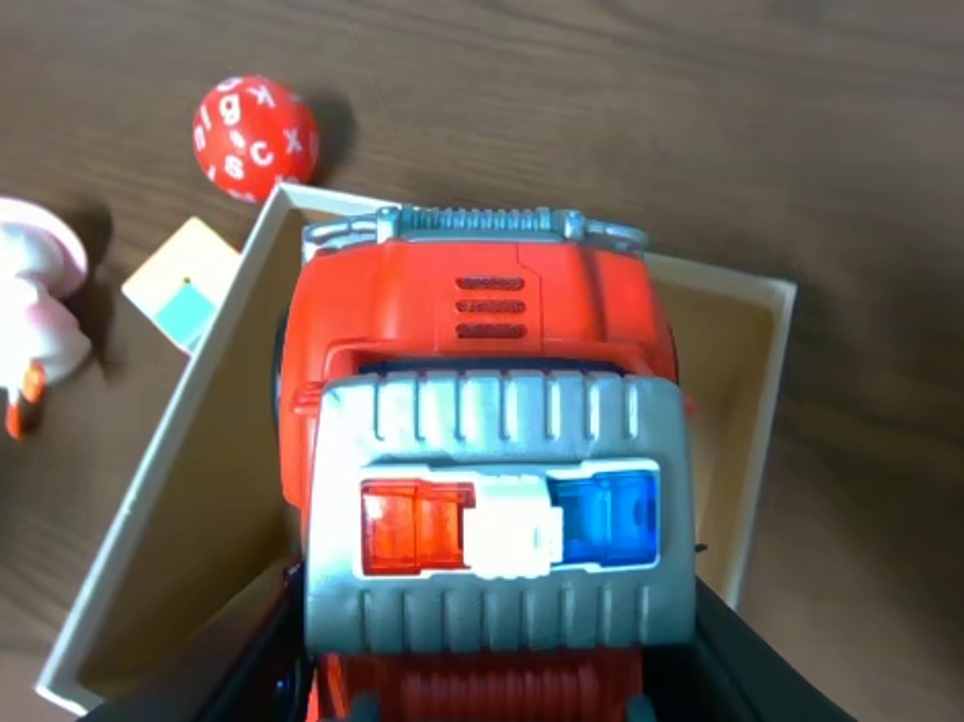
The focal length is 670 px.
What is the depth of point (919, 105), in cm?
32.4
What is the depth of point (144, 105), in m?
0.42
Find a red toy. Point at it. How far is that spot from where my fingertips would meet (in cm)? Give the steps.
Where the fingertips would meet: pixel (472, 610), depth ≈ 9.5 cm
Red toy: pixel (255, 124), depth ≈ 32.1 cm
Forward = object depth - fingertip depth = 32.1 - 9.5 = 22.6 cm
Right of the fingertips ≈ -10.5 cm
Down from the fingertips ≈ -15.2 cm
Straight-line distance = sqrt(forward^2 + right^2 + down^2) = sqrt(22.6^2 + (-10.5)^2 + (-15.2)^2) = 29.2 cm
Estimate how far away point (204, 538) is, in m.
0.25
